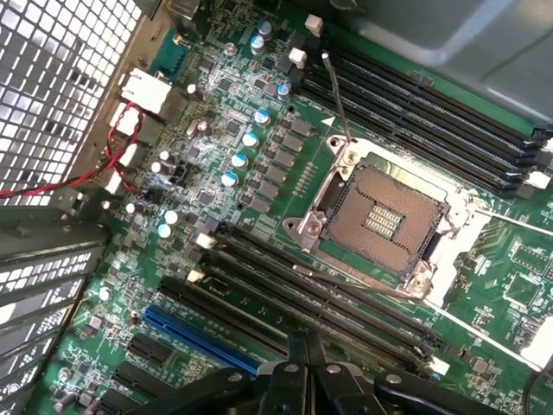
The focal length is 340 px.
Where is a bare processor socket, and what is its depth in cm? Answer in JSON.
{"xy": [380, 217], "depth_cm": 20.4}
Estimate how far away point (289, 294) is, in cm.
20.7
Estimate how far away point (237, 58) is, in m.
0.21
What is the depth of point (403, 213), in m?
0.20
